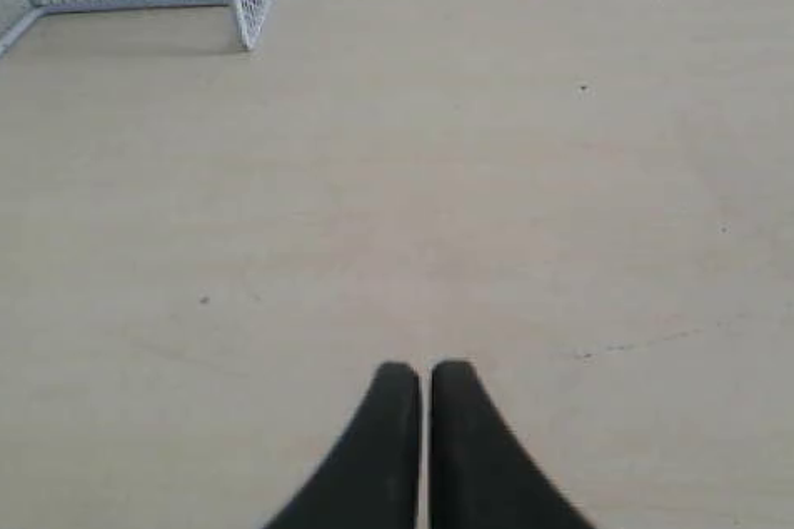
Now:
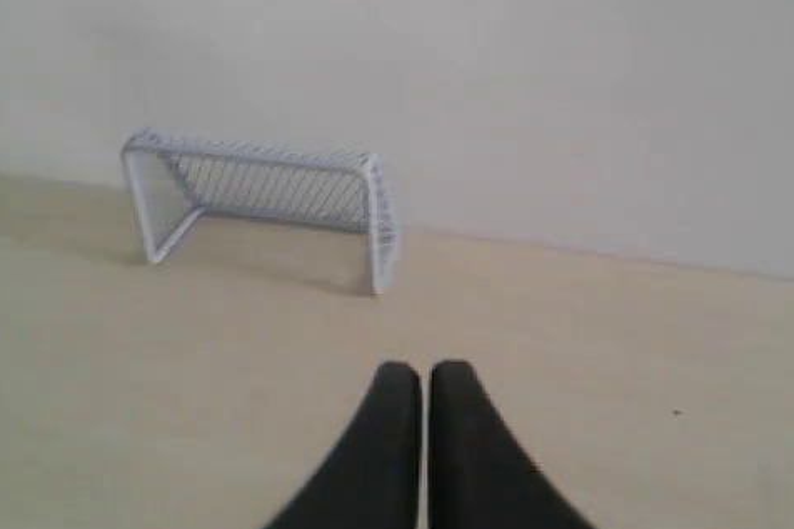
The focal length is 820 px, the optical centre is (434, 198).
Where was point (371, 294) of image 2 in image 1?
[243, 50]
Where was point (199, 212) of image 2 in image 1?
[39, 12]
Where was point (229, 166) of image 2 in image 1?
out of view
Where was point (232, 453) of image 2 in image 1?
[95, 194]
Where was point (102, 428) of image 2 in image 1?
out of view
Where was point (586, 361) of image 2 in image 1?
[486, 64]
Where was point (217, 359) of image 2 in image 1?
[71, 124]
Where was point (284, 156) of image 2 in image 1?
out of view
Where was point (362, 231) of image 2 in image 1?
[228, 2]
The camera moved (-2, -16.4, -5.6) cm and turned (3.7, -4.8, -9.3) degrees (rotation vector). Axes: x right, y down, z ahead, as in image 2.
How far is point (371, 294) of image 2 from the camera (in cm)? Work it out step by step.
Match in image 1: (243, 50)
Lens distortion: small
Without the rotation = (243, 50) rotated by (-3.7, 4.8, 9.3) degrees = (337, 83)
Parallax in y = 83 − 294 = -211 px
Pixels from centre = 83 − 198 = -115 px
Depth = (focal length × move down − pixels from centre × move ahead) ÷ parallax = (820 × (-16.4) − (-115) × (-5.6)) ÷ (-211) = (-13448 − 644) ÷ (-211) = -14092 ÷ (-211) = 66.8 cm
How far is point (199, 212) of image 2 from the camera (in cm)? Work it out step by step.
Match in image 1: (39, 12)
Lens distortion: small
Without the rotation = (39, 12) rotated by (-3.7, 4.8, 9.3) degrees = (154, 19)
Parallax in y = 19 − 212 = -193 px
Pixels from centre = 19 − 198 = -179 px
Depth = (focal length × move down − pixels from centre × move ahead) ÷ parallax = (820 × (-16.4) − (-179) × (-5.6)) ÷ (-193) = (-13448 − 1002.4) ÷ (-193) = -14450.4 ÷ (-193) = 74.9 cm
